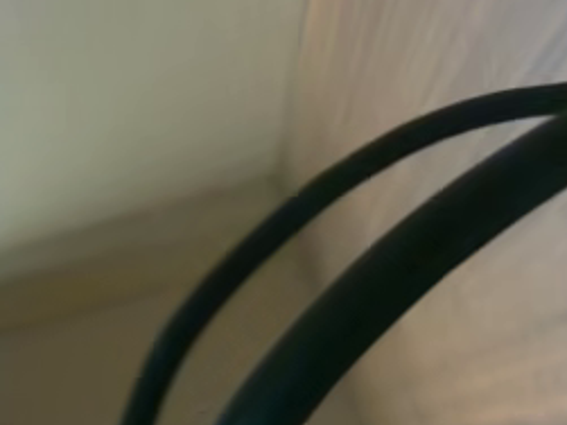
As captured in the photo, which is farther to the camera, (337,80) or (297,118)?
(297,118)

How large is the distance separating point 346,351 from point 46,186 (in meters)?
0.80

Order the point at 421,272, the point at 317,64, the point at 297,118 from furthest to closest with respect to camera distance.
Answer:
1. the point at 297,118
2. the point at 317,64
3. the point at 421,272

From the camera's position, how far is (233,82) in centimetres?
75.0

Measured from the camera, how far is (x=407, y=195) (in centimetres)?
56.9

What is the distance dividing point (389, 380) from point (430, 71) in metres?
0.39

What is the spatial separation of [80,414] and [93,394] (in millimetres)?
32

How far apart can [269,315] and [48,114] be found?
425 millimetres

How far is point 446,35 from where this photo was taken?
44.0 centimetres

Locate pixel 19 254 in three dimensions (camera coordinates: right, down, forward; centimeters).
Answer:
(-36.5, 5.8, 96.9)

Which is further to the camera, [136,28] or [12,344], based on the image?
[12,344]

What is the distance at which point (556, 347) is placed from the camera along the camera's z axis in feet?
1.40

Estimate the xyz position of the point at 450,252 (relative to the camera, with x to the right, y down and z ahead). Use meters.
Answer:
(0.014, 0.004, 0.067)

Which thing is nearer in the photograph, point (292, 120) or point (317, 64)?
point (317, 64)

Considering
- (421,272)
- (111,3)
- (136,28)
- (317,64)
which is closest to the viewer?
(421,272)

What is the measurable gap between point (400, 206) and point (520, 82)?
0.715 ft

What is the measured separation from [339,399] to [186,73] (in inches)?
18.44

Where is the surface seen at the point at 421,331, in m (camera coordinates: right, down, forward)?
(0.110, 0.098, 0.629)

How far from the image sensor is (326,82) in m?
0.68

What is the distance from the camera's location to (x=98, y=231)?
0.99 meters

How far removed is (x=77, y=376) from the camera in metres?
0.94

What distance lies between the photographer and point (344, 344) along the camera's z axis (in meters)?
0.06

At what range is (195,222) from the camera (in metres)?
1.00
